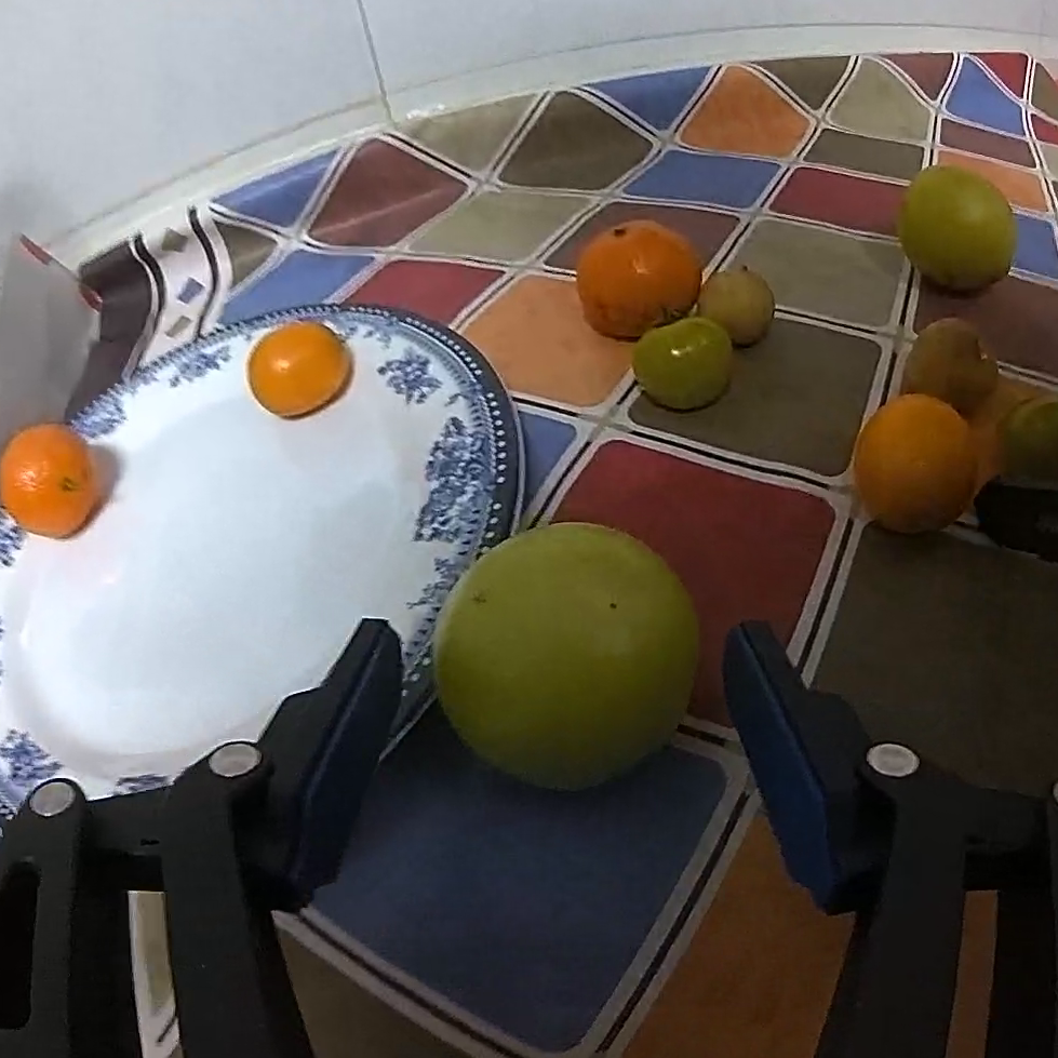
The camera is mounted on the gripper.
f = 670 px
Judging by depth from the camera, is the blue-and-white plate near (x=203, y=592) farther or closer than the large green fruit near (x=566, y=651)? -> farther
From this view, does the large green fruit near (x=566, y=651) appear narrower than 25 millimeters? -> No.
Across the image, toward the large green fruit near (x=566, y=651), which way does the blue-and-white plate near (x=203, y=592) need to go? Left or right? -> right
Looking at this image, is the small green fruit near (x=1040, y=437) placed to the right or the left of the blue-and-white plate near (x=203, y=592)? -> right
From the camera's view, compared with the blue-and-white plate near (x=203, y=592), is the orange near (x=914, y=460) right or left? -> right
Relative to where the large green fruit near (x=566, y=651) is in the frame, is the orange near (x=914, y=460) up or down? -> up
To bring the small green fruit near (x=1040, y=437) over to the large green fruit near (x=566, y=651), does the robot need to move it down or up in the image? -> down
